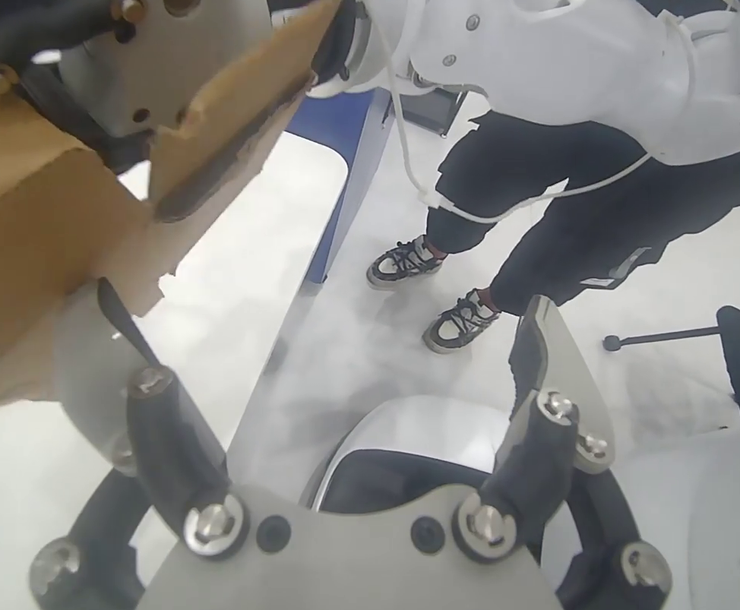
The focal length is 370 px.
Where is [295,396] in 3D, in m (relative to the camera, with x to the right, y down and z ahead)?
(-0.208, 0.257, 1.028)

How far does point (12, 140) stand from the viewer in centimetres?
7.3

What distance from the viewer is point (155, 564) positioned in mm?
262

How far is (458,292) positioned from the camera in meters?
1.34

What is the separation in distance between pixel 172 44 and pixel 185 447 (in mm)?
103

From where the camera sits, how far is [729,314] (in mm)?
1043

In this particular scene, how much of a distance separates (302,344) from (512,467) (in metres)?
1.06

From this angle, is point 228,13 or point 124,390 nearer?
point 124,390

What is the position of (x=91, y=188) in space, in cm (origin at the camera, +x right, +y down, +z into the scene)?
(-6.9, -2.9, 8.3)

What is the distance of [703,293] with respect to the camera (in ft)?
5.65

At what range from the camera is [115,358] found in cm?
7.9

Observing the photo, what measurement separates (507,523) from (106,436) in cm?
7.7

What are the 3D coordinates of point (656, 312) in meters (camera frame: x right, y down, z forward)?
(1.241, 0.035, 1.583)

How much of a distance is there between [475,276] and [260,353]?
3.833 feet

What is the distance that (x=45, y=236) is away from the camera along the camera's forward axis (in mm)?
78

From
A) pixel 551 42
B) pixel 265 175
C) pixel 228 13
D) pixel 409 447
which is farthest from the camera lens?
pixel 409 447

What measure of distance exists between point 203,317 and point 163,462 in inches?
13.00

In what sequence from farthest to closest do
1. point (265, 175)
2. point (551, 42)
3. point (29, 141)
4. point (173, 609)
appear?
point (265, 175)
point (551, 42)
point (29, 141)
point (173, 609)

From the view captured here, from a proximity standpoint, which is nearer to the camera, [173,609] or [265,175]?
[173,609]

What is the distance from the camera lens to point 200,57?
0.10m

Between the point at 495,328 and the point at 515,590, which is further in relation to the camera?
the point at 495,328

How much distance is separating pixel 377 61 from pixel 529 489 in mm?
166

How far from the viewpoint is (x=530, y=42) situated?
185mm
